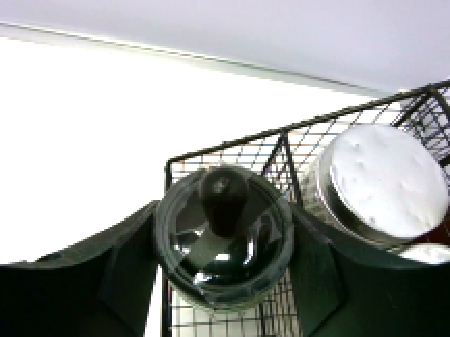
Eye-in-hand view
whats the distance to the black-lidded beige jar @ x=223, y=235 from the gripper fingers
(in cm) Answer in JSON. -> {"answer_cm": 3.6}
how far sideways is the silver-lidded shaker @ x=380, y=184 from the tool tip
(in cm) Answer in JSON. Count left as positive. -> {"left_cm": -6.9}
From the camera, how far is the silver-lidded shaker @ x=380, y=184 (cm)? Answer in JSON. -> {"answer_cm": 12.1}
